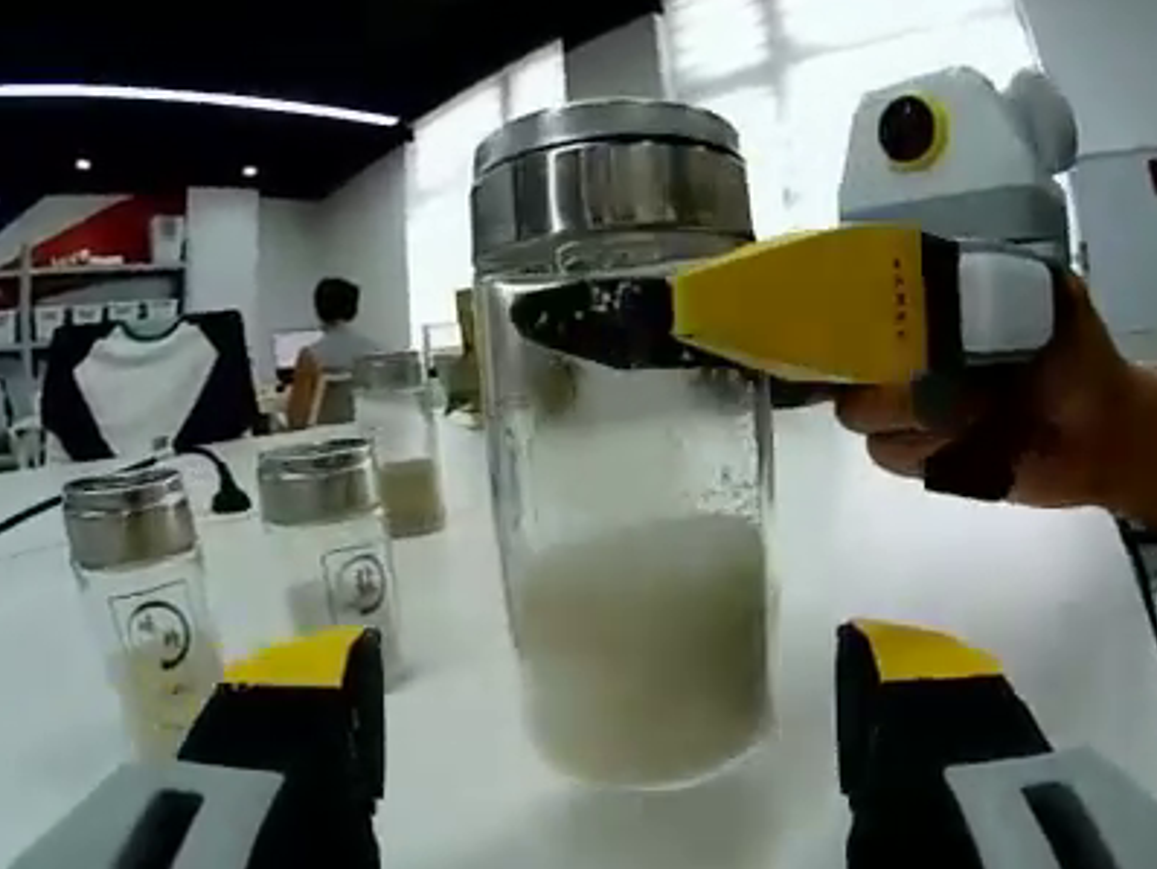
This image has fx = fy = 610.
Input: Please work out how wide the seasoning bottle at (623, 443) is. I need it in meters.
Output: approx. 0.047 meters
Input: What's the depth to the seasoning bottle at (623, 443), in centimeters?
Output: approx. 9.1 centimeters
